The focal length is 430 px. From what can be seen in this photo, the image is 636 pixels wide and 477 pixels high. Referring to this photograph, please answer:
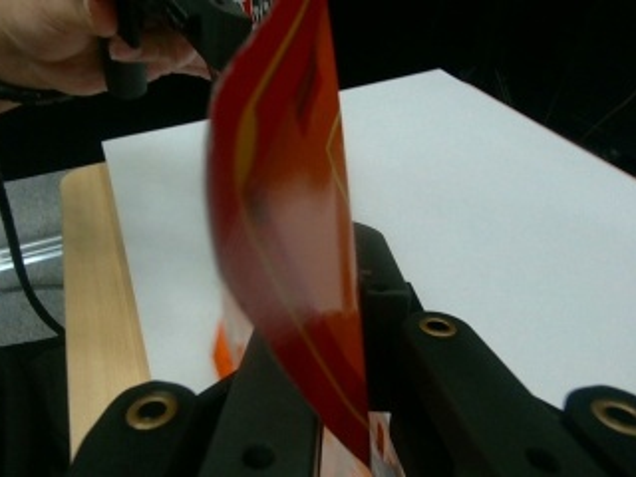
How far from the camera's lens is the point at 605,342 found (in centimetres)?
31.6

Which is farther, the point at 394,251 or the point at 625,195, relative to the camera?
the point at 625,195

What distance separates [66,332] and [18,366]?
0.186 ft

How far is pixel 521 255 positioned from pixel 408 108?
0.276 meters

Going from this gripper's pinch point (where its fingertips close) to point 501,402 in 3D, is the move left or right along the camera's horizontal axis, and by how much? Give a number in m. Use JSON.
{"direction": "right", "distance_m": 0.021}

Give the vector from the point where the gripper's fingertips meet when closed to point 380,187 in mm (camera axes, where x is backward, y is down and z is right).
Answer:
(-338, -59, 61)

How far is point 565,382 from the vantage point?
293 mm

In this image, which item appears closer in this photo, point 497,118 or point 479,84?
point 497,118

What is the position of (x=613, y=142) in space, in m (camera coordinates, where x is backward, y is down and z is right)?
(-1.461, -0.317, 0.966)

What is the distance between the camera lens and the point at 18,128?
3.882 feet

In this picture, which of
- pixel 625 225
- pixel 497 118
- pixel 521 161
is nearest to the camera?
pixel 625 225

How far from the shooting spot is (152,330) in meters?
0.319

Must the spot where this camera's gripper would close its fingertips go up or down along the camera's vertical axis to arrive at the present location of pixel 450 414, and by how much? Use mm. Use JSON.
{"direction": "down", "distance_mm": 16}

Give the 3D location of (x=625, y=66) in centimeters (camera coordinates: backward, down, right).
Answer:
(-129.8, -50.1, 89.2)

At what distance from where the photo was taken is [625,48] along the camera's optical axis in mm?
1273

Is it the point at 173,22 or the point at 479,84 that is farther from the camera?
the point at 479,84

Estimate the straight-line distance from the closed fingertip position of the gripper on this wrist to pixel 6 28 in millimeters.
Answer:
234

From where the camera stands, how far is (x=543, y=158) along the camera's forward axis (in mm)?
492

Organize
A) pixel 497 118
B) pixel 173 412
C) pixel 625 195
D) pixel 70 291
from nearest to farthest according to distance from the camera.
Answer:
pixel 173 412
pixel 70 291
pixel 625 195
pixel 497 118

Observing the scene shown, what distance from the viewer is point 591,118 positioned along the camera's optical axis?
56.48 inches

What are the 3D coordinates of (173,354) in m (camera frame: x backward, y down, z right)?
(-0.304, 0.083, -0.103)

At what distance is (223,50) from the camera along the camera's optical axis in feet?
0.472

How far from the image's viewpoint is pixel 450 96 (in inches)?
23.68

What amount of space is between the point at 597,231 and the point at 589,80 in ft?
4.003

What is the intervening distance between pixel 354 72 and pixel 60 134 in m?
0.896

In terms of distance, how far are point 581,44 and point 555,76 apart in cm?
10.4

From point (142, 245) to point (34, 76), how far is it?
0.169 m
